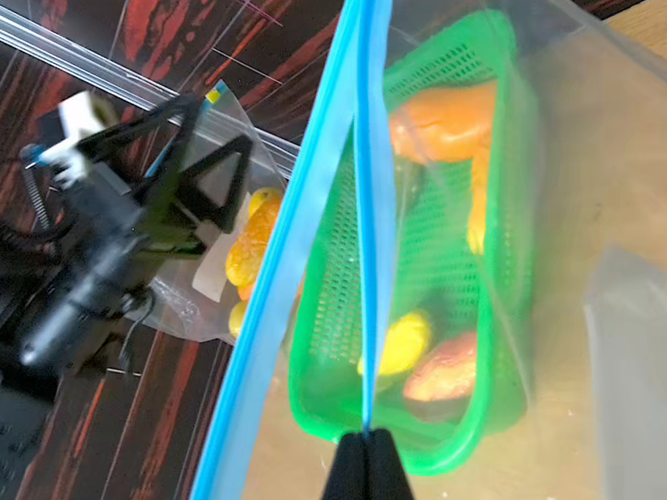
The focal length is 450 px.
Question: Which has the larger depth value, point (113, 126) or point (275, 30)?
a: point (113, 126)
b: point (275, 30)
Answer: b

Question: From where this photo was taken, how far away is point (143, 386)?
a: 60.2 inches
b: 31.5 inches
c: 114.7 inches
Answer: b

Question: Determine whether point (166, 392) is located at a distance greater than 50 inches from the camera.
a: Yes
b: No
Answer: b

Question: what is distance of point (147, 13) to the camera
a: 37.4 inches
b: 22.4 inches
Answer: b

Question: What distance is point (26, 436) from the camera at?
a: 7.2 inches
b: 12.5 inches
Answer: b

Question: What is the true 3D distance from point (113, 126) to point (147, 13)?
a: 30.2 inches
b: 7.0 inches
c: 14.5 inches
d: 62.5 inches
Answer: c

Question: Is point (140, 131) less than 5 inches from the camera?
a: No
b: Yes
Answer: a

